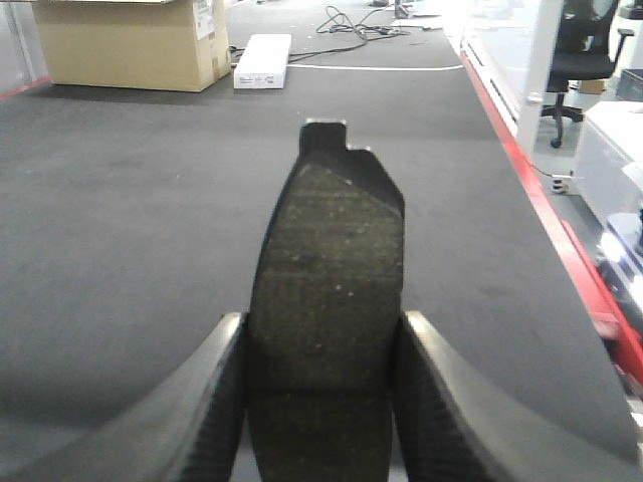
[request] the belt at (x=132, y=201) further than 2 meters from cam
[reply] No.
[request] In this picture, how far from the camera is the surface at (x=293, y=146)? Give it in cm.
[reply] 96.6 centimeters.
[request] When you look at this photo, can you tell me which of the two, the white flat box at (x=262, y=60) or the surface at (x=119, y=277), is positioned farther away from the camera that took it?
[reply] The white flat box at (x=262, y=60).
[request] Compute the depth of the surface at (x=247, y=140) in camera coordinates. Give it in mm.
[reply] 1033 millimeters.
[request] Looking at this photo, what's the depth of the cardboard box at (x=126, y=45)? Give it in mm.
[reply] 1303 millimeters.
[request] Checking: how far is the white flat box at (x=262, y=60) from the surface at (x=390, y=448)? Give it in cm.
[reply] 143.2 centimeters.
